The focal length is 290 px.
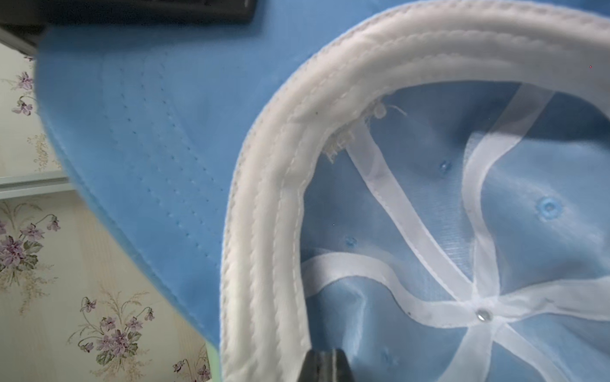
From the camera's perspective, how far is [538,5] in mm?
83

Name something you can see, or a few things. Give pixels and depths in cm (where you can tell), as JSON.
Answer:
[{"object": "small metal rivet", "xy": [482, 313]}, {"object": "white sweatband", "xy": [261, 255], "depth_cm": 9.6}]

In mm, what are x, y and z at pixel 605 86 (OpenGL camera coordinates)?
(94, 31, -87)

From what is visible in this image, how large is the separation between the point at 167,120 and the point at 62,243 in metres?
0.533

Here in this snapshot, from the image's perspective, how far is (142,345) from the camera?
55.7 cm

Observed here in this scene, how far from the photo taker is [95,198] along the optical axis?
9.3 centimetres

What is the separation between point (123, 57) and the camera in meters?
0.100

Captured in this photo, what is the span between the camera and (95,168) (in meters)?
0.095

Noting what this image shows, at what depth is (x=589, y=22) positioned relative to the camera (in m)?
0.080

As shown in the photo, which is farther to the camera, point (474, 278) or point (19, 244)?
point (19, 244)

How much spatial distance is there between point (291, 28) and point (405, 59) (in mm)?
43

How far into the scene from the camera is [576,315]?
10.9 cm

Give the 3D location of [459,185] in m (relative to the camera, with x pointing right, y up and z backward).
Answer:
(0.071, 0.002, -0.129)

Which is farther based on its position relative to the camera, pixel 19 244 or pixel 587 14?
pixel 19 244

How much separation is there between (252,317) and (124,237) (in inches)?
1.81

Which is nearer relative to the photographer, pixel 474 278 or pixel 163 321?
pixel 474 278

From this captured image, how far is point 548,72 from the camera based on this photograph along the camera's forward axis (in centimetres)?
9.2
